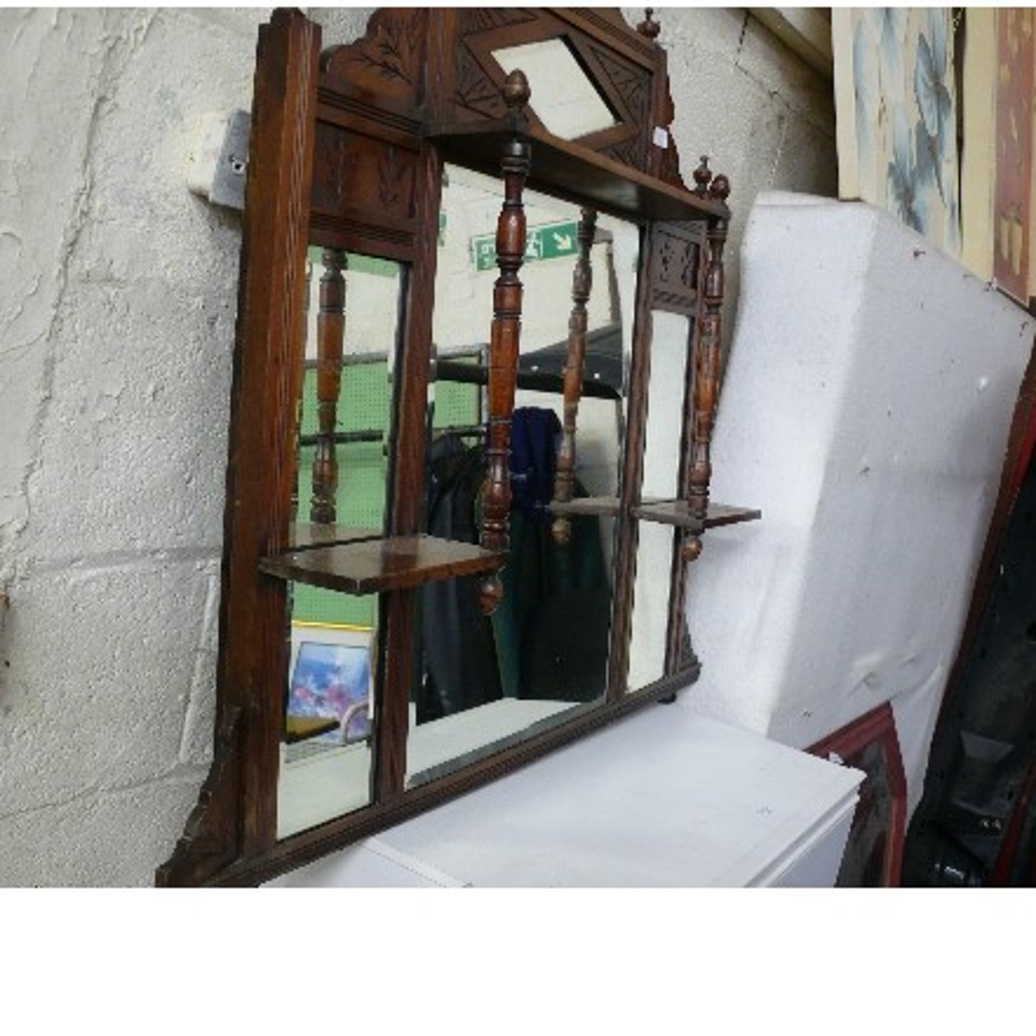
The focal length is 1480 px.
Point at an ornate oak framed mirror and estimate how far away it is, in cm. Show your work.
Position in the image: (454, 419)
Edge pixels: (362, 835), (532, 10)
Size in the image = sqrt((532 - 362)^2 + (835 - 10)^2) = 842 px
True size ≈ 103.2 cm
Distance = focal length * true size / size in the image = 1480 * 103.2 / 842 = 181.4 cm
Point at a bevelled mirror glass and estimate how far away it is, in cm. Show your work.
Position in the image: (339, 508)
Edge pixels: (315, 823), (353, 254)
Size in the image = sqrt((353 - 315)^2 + (823 - 254)^2) = 570 px
True size ≈ 67.1 cm
Distance = focal length * true size / size in the image = 1480 * 67.1 / 570 = 174.2 cm
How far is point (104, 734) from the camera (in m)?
1.70
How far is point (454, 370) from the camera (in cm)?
184.6
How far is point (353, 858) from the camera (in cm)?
179.0
